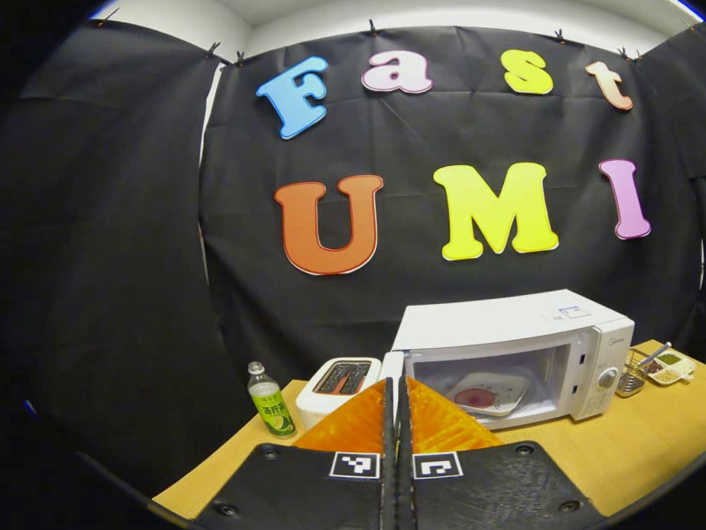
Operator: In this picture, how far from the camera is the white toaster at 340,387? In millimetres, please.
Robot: 425 mm
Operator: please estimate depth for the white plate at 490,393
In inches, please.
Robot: 17.7 in
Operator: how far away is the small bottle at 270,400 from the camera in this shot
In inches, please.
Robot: 17.2 in
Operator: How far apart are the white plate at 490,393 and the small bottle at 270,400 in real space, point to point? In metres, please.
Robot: 0.412 m
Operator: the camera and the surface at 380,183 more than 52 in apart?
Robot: no
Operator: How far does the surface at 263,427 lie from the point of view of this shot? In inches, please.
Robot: 19.8 in
